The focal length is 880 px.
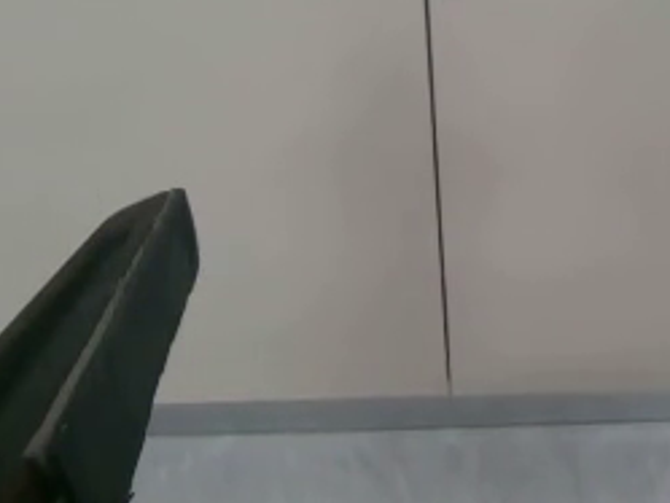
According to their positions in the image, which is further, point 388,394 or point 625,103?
point 388,394

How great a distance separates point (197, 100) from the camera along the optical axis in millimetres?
656

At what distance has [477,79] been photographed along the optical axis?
2.036ft

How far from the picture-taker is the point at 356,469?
0.914 meters

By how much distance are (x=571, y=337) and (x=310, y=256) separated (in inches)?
9.61

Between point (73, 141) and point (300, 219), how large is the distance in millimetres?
177

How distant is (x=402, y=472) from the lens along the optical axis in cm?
90.3

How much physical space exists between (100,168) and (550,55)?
0.350m

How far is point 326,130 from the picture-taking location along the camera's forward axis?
659 mm

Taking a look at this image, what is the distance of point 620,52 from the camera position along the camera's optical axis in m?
0.594

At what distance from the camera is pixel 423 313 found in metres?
0.766

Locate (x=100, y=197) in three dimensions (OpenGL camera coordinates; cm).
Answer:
(-18.0, 4.2, -72.0)

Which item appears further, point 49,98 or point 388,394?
point 388,394

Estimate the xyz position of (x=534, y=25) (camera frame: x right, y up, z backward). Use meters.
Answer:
(0.137, 0.156, -0.591)

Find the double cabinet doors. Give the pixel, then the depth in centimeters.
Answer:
[423, 82], 62.7 centimeters

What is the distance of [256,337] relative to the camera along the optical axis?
802 mm

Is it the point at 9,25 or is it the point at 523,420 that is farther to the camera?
the point at 523,420

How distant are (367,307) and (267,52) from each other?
0.248m
